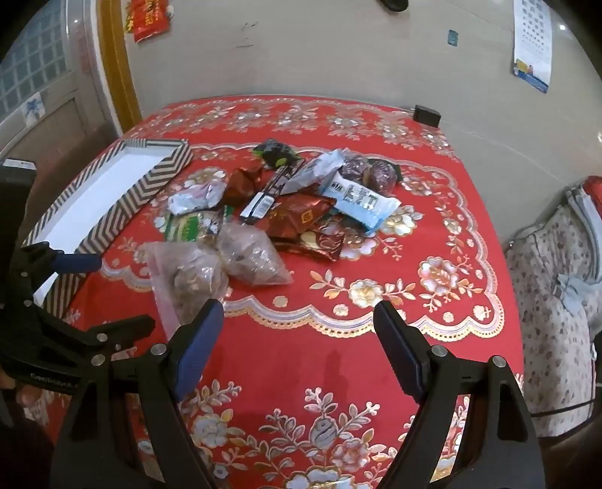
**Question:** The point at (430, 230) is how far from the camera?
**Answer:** That's 23.7 cm.

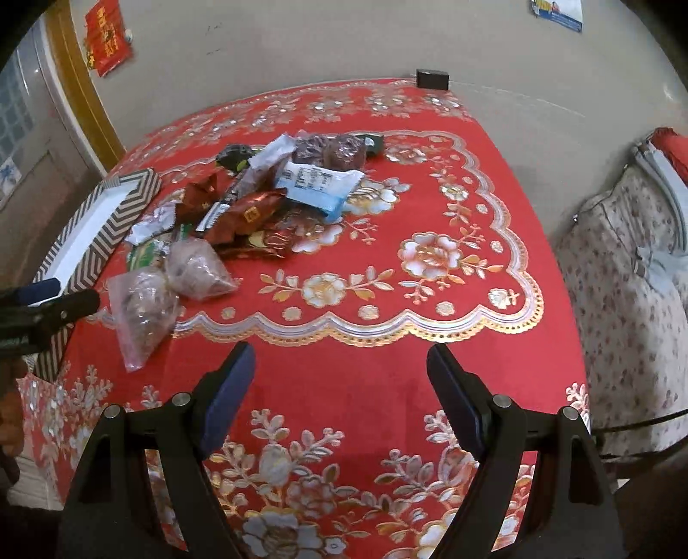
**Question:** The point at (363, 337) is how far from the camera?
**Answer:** That's 16.4 cm.

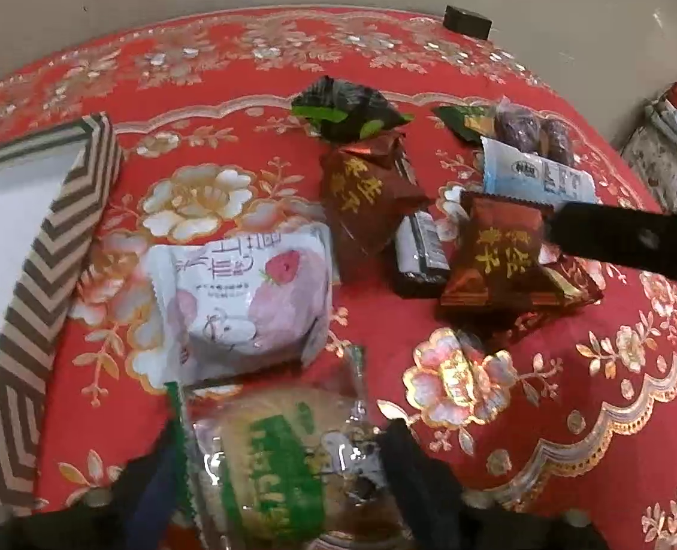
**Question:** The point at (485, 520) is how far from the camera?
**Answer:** That's 6.3 cm.

